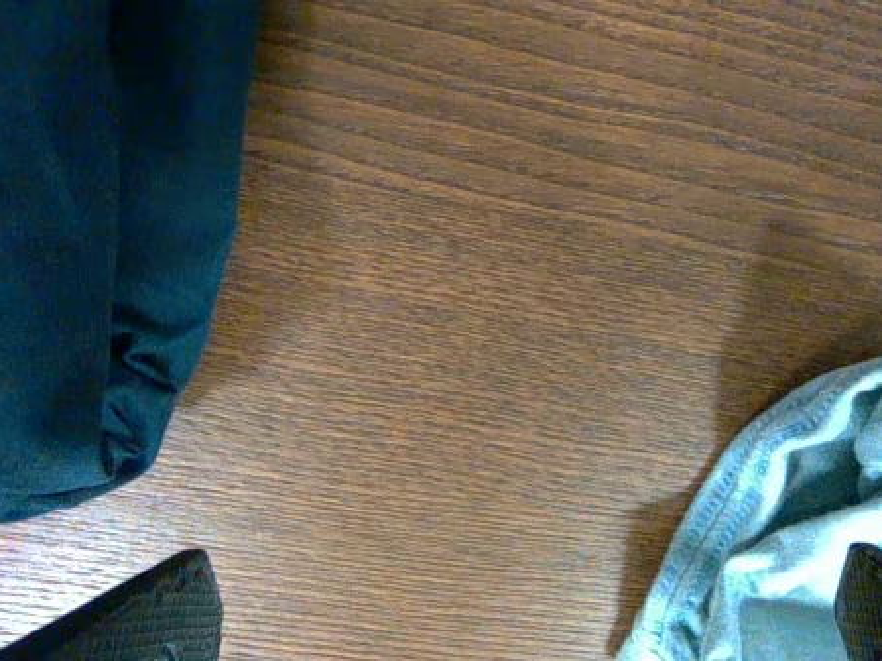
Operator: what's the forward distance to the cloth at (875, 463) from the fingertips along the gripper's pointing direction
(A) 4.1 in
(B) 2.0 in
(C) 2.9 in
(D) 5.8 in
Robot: B
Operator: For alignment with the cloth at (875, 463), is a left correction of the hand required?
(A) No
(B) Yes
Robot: A
